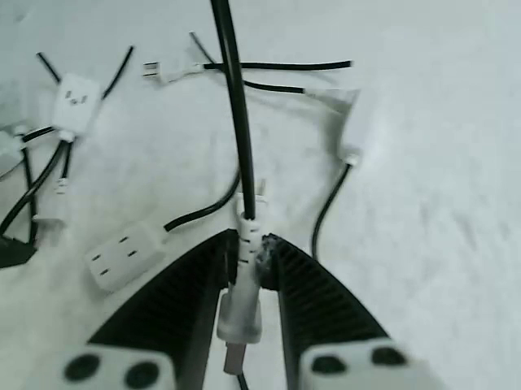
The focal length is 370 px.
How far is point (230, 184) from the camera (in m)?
0.28
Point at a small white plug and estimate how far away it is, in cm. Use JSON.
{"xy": [165, 72], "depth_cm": 33.4}
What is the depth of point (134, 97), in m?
0.33
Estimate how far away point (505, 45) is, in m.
0.30
